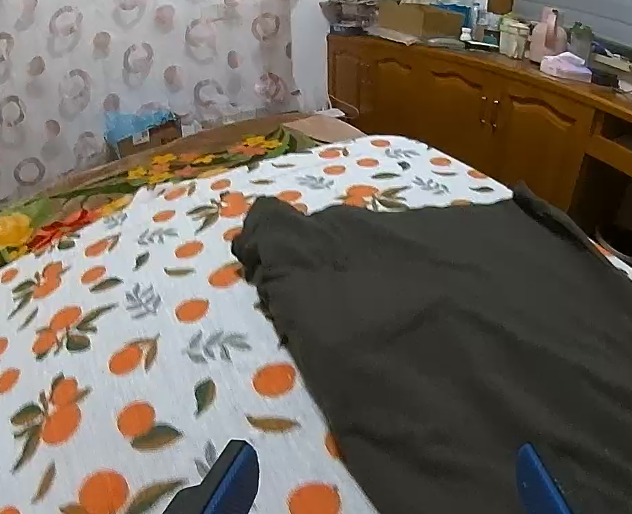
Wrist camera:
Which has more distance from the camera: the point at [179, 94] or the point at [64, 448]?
the point at [179, 94]
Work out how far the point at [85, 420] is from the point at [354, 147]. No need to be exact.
336mm
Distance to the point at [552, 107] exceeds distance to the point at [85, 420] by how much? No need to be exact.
907mm
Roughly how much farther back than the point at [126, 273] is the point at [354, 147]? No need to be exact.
142mm
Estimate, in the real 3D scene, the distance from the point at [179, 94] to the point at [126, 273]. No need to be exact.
1769mm
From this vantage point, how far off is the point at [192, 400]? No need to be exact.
182mm
